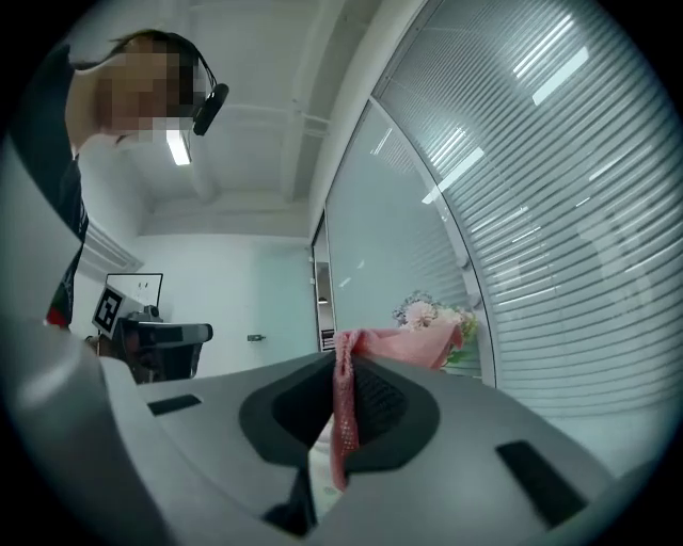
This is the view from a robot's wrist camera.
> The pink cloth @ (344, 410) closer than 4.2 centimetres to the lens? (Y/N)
N
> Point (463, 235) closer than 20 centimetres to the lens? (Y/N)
N
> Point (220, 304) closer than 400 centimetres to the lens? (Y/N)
Y
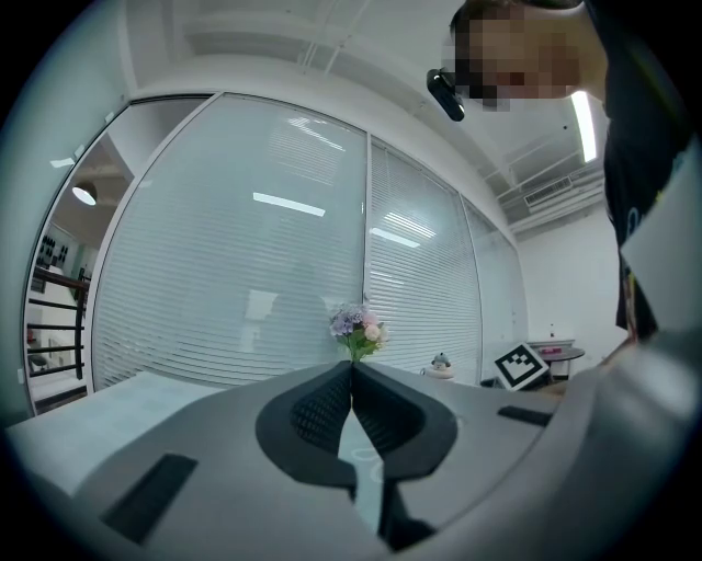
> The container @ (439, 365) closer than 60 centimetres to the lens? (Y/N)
Y
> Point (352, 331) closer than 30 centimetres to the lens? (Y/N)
N
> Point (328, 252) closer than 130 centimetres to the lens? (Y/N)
Y
